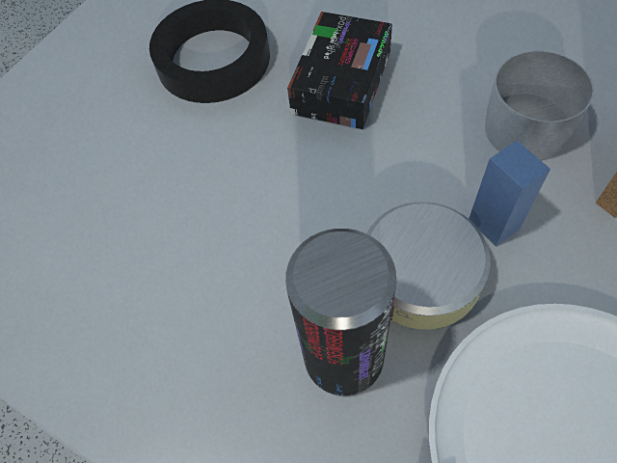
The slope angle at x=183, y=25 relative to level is 89 degrees.
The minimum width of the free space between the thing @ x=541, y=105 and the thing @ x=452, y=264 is 8.3 centimeters.
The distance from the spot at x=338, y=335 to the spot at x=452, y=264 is 13.8 centimeters.
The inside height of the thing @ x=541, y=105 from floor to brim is 4.5 centimeters.
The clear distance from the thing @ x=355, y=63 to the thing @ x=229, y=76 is 3.8 centimeters.
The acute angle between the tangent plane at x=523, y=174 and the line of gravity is 90 degrees.
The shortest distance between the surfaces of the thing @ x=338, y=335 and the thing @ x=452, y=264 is 1.3 centimeters.
